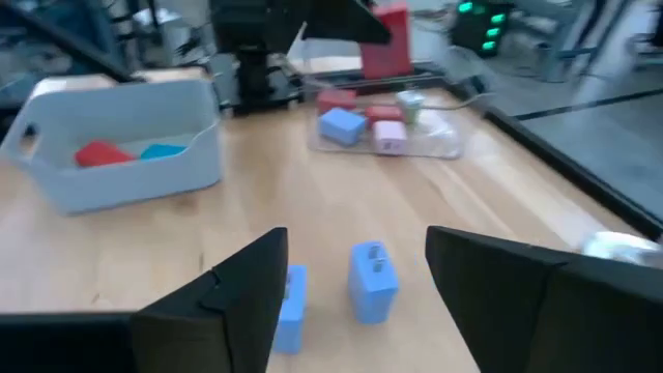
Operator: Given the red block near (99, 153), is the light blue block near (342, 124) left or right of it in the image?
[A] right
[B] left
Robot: [A]
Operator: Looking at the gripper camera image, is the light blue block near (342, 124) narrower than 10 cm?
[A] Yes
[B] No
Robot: [A]
